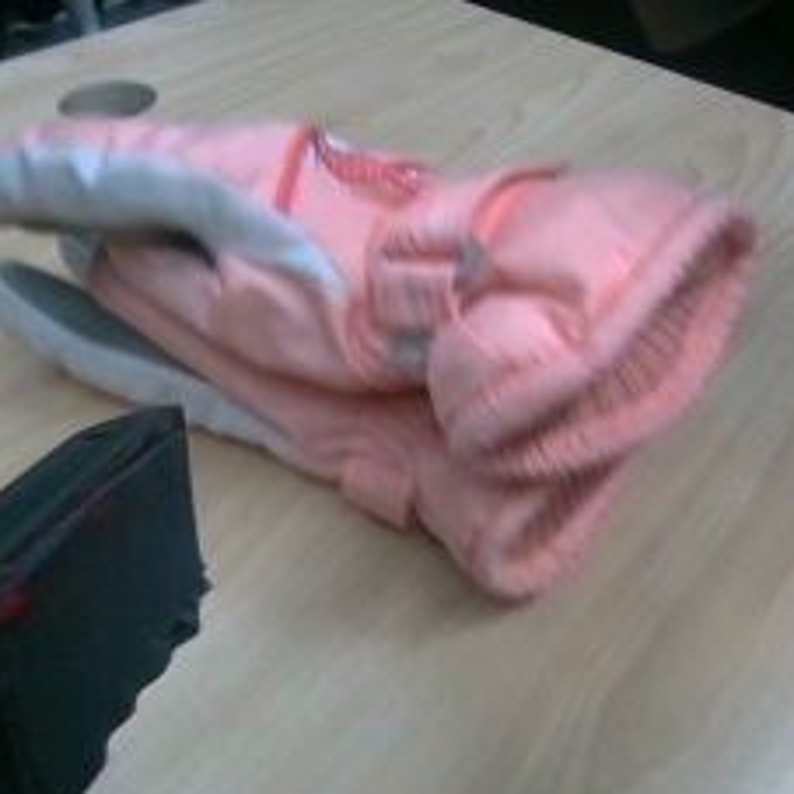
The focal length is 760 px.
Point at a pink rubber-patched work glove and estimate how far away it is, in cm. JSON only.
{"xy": [449, 334], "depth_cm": 16.1}
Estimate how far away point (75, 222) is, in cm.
19.7
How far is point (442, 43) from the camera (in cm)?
47.1
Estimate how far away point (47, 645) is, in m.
0.067
